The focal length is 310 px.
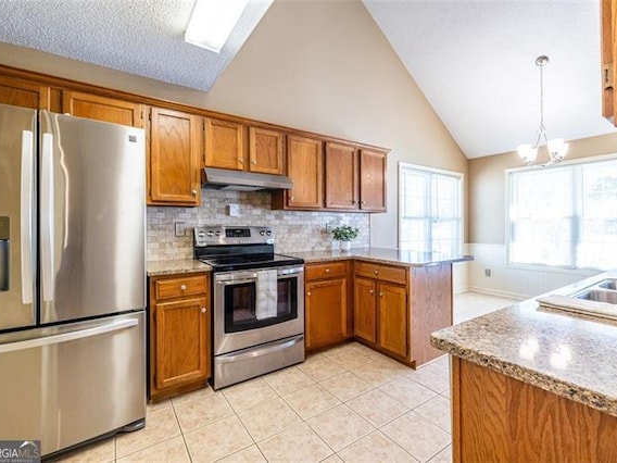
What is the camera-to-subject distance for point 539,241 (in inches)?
186

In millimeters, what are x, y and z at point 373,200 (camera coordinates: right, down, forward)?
(803, -381, 3737)

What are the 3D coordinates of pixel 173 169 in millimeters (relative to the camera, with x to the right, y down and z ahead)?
(-1072, -499, 2496)

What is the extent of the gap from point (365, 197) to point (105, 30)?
2721 millimetres

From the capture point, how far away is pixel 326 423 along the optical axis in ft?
6.33

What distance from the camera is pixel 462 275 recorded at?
5.42 metres

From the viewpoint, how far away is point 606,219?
159 inches

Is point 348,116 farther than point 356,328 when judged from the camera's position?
Yes

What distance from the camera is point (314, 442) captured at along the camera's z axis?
1766 mm

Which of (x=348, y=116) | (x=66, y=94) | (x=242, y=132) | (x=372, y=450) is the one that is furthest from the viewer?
(x=348, y=116)

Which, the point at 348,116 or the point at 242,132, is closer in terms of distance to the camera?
the point at 242,132

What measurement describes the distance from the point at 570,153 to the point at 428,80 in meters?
2.33

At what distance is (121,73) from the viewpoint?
258cm

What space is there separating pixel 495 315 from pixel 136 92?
3013 millimetres

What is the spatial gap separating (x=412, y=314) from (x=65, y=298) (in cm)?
238

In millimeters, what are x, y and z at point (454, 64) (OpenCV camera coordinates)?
(2020, -2295, 4142)

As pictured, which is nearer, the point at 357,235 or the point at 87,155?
the point at 87,155

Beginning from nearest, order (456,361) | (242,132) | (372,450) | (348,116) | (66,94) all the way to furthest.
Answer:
(456,361) < (372,450) < (66,94) < (242,132) < (348,116)

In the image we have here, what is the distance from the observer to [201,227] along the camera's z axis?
2.86m

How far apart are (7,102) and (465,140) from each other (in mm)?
5754

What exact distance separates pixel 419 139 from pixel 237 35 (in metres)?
3.51

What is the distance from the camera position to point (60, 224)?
5.57 feet

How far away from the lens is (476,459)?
0.84m
